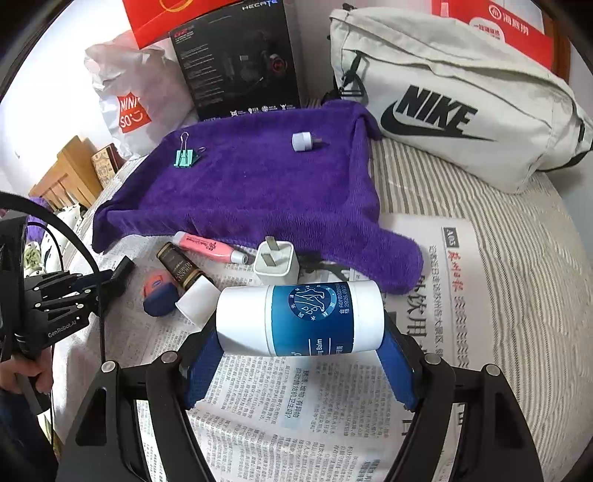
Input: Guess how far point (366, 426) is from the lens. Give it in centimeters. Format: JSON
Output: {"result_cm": 10.4}
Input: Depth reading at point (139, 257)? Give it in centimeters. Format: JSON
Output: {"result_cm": 21.5}
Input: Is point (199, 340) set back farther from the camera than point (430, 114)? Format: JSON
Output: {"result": false}
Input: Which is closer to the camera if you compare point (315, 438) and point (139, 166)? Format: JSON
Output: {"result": "point (315, 438)"}
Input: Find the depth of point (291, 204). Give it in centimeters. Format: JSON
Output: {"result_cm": 21.4}
